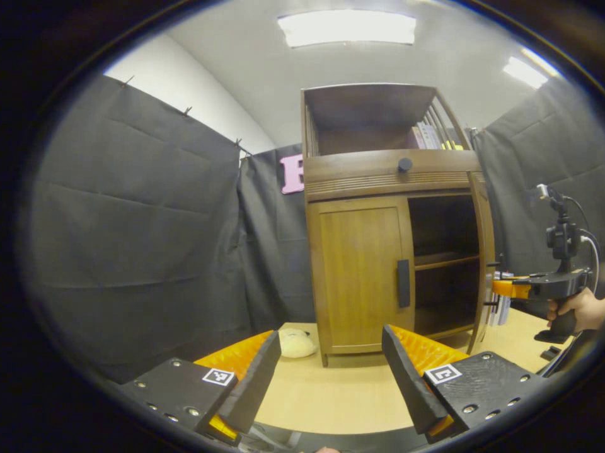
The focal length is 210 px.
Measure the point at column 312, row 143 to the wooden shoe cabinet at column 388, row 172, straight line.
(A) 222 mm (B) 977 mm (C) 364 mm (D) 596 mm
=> C
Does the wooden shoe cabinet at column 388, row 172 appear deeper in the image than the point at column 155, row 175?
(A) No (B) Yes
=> A
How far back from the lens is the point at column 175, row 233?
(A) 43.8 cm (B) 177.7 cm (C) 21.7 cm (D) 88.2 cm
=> D
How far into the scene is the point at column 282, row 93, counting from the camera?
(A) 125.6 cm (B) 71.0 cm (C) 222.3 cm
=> C
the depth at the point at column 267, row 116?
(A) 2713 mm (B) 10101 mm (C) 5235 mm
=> A
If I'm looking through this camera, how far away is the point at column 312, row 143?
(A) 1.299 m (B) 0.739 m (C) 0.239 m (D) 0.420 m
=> B
